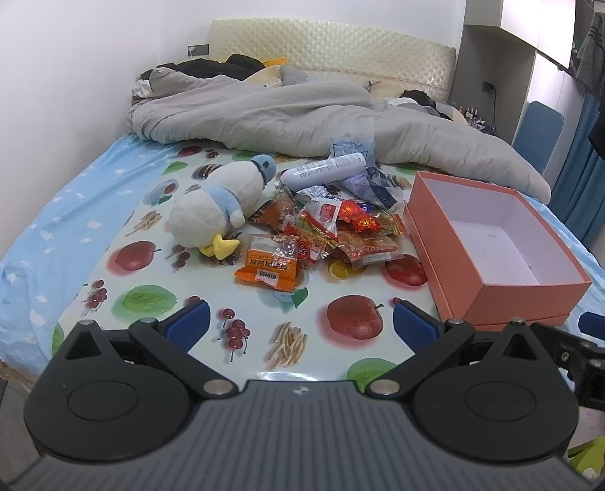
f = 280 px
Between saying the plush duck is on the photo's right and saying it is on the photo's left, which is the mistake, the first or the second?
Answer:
the first
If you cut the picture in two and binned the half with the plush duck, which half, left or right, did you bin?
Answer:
left
